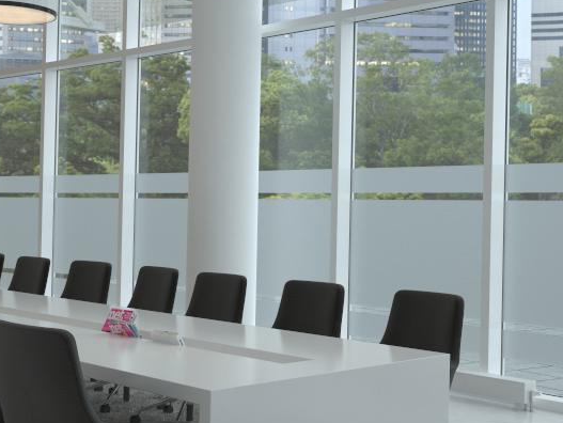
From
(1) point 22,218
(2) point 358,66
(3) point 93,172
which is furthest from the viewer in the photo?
(1) point 22,218

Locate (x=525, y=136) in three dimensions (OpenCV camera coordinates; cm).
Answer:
(186, -57, 730)

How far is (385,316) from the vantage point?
8.25 m

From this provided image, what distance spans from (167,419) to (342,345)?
2.00 meters

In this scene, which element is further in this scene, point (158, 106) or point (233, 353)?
point (158, 106)

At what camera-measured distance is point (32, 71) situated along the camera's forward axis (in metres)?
11.9

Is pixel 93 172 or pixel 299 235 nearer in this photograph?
pixel 299 235

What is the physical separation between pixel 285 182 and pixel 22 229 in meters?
4.64

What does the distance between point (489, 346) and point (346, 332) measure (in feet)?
5.23

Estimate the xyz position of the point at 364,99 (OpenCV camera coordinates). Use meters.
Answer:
(0.74, -0.99, 8.46)

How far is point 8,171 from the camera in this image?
12485 mm

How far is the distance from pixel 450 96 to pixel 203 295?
2.82 meters

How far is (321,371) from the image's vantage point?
3.88 m

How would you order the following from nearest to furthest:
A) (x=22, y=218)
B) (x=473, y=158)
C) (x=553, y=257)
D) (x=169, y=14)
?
(x=553, y=257), (x=473, y=158), (x=169, y=14), (x=22, y=218)

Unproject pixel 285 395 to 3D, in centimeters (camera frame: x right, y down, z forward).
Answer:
(2, 71, 367)

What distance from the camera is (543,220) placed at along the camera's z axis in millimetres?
7168

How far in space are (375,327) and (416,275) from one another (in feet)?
2.11

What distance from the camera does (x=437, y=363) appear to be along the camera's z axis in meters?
4.40

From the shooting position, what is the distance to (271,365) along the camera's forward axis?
3.98 m

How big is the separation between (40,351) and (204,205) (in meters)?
5.41

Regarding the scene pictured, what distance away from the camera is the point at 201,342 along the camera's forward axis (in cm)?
470

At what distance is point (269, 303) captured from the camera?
925 cm

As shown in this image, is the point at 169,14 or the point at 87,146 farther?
the point at 87,146
